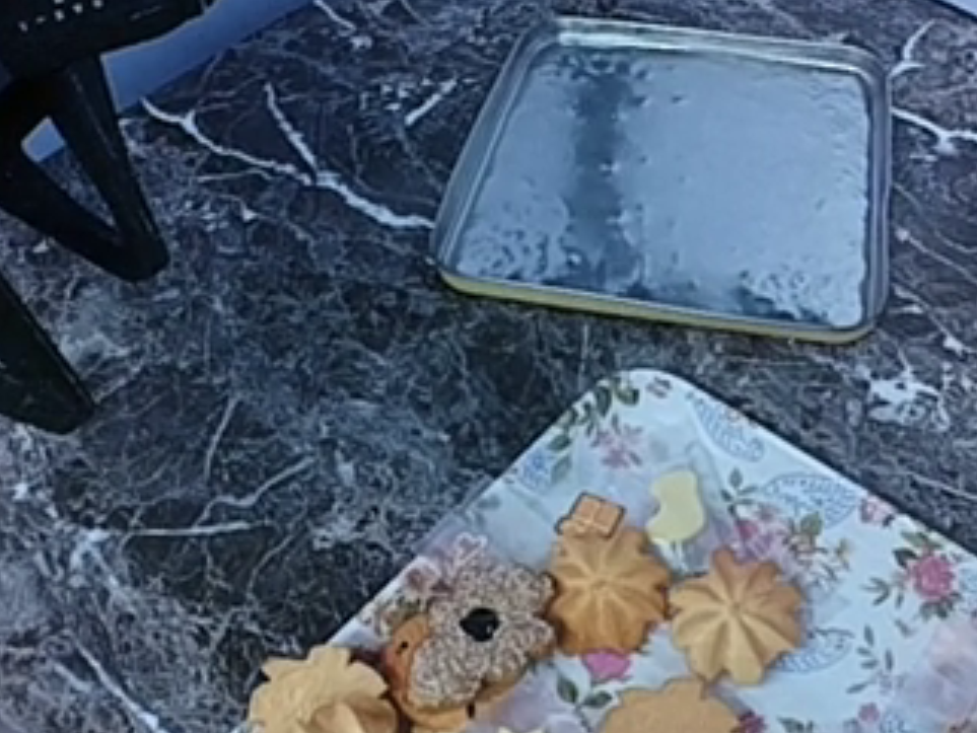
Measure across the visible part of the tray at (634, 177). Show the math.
Physical size ~ 18.9 cm
Opposite edges: (465, 151), (885, 199)
Size in the image = sqrt((885 - 465)**2 + (199 - 151)**2) = 423 px
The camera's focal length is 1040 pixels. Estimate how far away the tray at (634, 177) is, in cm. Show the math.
Depth = focal length * physical size / size in the image = 1040 * 18.9 / 423 = 46.5 cm
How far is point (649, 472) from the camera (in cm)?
35.4
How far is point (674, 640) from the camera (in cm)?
30.5
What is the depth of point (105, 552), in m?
0.349
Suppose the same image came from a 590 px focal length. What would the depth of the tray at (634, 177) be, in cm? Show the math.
Depth = focal length * physical size / size in the image = 590 * 18.9 / 423 = 26.4 cm
